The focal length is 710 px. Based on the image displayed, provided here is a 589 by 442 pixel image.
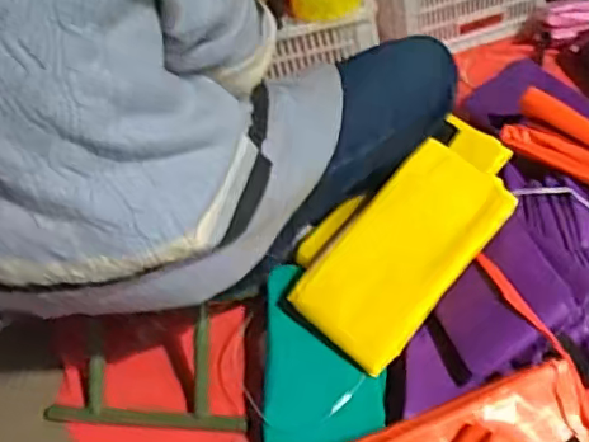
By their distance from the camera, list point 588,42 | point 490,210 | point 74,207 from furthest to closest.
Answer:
point 588,42 → point 490,210 → point 74,207

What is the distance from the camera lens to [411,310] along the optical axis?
0.954m

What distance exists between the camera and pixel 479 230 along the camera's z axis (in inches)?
37.10

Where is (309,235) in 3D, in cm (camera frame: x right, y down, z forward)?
(3.0, 2.3, 112.4)

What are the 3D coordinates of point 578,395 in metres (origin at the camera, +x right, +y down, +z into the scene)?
(0.348, 0.216, 0.821)

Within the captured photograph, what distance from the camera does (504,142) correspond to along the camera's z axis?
1067 mm

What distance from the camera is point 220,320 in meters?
1.157

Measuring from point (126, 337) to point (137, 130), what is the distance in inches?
24.29

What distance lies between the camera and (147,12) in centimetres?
64.4

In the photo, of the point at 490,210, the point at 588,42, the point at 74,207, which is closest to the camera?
the point at 74,207

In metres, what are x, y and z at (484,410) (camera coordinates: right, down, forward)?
(0.230, 0.230, 0.829)

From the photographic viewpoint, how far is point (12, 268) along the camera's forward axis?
2.423 ft

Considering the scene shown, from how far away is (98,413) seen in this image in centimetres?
108.0

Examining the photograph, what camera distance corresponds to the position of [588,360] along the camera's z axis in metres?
0.856

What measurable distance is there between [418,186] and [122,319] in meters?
0.548

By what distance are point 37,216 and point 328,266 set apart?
16.11 inches

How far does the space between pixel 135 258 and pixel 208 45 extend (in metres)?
0.214

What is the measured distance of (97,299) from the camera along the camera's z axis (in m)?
0.785

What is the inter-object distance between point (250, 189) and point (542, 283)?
396 millimetres

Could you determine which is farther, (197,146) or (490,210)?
(490,210)

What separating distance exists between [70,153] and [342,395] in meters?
0.484

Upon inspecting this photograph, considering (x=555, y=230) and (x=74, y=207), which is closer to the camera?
(x=74, y=207)
